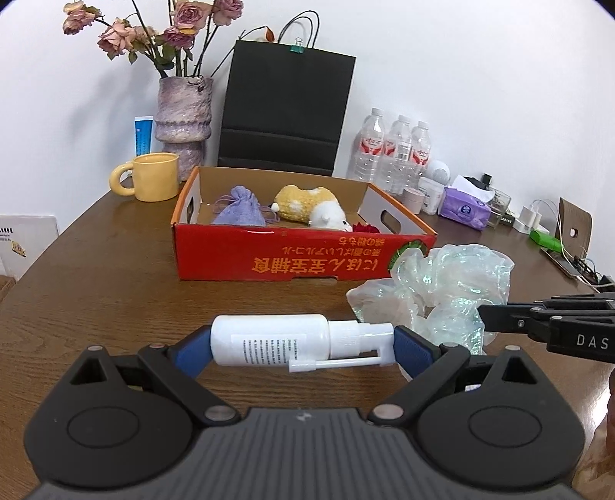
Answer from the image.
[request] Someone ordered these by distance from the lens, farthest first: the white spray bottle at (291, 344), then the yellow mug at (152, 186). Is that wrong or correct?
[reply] wrong
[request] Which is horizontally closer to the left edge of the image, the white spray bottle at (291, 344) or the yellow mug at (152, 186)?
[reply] the yellow mug
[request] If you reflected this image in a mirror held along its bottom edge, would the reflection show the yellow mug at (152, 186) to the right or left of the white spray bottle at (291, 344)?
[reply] left
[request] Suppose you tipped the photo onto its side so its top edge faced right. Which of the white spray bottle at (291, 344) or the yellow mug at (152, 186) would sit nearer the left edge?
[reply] the white spray bottle
